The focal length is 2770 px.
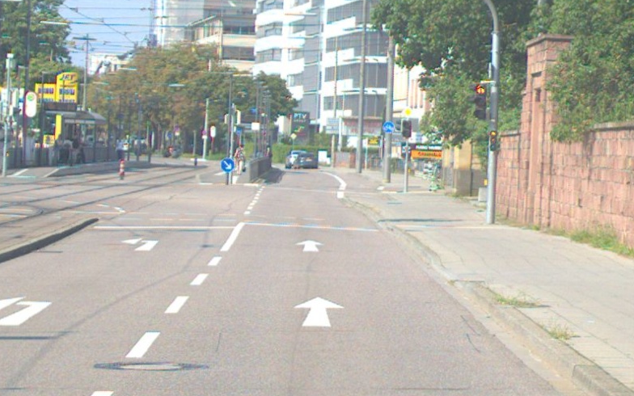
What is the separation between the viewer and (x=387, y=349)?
71.0 ft

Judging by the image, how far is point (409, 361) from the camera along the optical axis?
20.3 metres

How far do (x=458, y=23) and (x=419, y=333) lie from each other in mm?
49053

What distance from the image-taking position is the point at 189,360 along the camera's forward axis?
20379 mm

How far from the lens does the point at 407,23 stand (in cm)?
7496

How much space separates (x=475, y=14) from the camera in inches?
2833

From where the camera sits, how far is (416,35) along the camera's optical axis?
7466cm

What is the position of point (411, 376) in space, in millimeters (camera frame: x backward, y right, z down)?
(-19075, 647, 1220)

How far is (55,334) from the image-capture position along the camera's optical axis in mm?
23450

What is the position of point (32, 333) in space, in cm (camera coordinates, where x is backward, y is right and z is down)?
(-2346, -240, 114)

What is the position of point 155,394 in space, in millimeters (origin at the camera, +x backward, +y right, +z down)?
(-17334, -1007, 1223)

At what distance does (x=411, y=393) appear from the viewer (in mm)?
17583

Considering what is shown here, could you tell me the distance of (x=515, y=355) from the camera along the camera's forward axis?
20824mm
